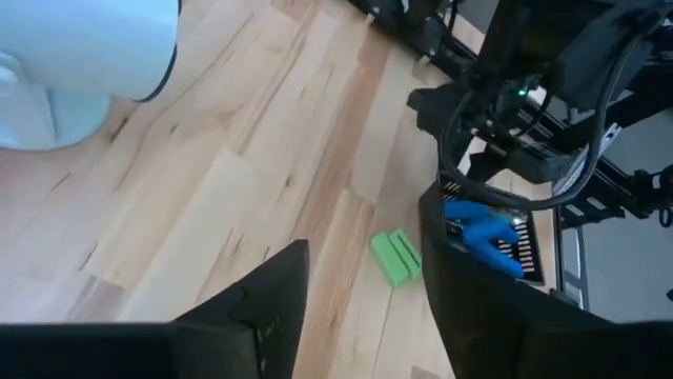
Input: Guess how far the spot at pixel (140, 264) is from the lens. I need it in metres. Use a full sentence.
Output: The estimated depth of the spot at pixel (140, 264) from the camera is 0.264 meters.
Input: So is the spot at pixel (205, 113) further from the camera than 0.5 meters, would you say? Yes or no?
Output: No
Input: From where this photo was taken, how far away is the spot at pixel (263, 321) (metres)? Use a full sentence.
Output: The distance between the lens and the spot at pixel (263, 321) is 0.060 meters.
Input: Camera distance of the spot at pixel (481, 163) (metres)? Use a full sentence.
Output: Judging by eye, the spot at pixel (481, 163) is 0.342 meters from the camera.
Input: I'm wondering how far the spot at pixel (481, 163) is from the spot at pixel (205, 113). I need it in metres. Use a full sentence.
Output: The actual distance between the spot at pixel (205, 113) and the spot at pixel (481, 163) is close to 0.280 meters.
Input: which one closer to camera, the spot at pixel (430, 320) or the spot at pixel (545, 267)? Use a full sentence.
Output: Looking at the spot at pixel (430, 320) and the spot at pixel (545, 267), what sits nearer the lens is the spot at pixel (430, 320).
